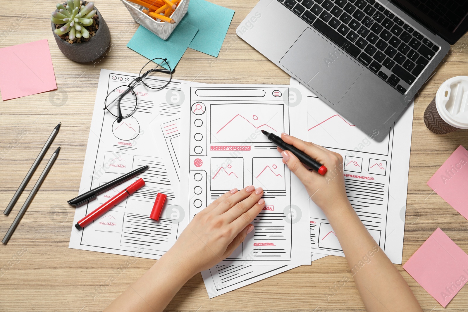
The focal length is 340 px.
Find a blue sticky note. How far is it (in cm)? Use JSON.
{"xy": [162, 46], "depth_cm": 56.1}
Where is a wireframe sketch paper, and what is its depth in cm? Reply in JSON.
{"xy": [126, 158], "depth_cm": 54.2}
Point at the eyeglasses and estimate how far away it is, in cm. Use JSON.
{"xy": [130, 93], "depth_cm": 55.6}
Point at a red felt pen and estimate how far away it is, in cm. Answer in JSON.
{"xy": [109, 204], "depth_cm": 52.4}
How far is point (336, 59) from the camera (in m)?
0.54
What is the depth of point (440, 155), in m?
0.55
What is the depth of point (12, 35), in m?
0.56
